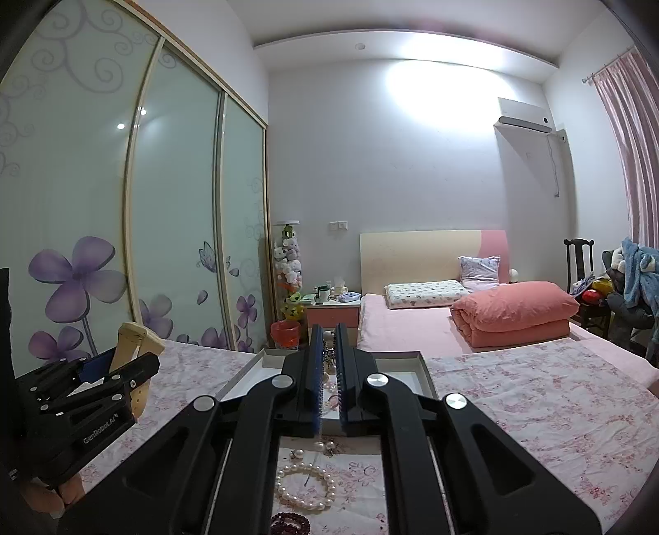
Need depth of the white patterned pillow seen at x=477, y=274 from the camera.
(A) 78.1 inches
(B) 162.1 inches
(A) 78.1 inches
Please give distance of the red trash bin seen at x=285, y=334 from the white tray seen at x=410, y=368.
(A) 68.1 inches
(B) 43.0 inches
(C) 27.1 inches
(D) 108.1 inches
(A) 68.1 inches
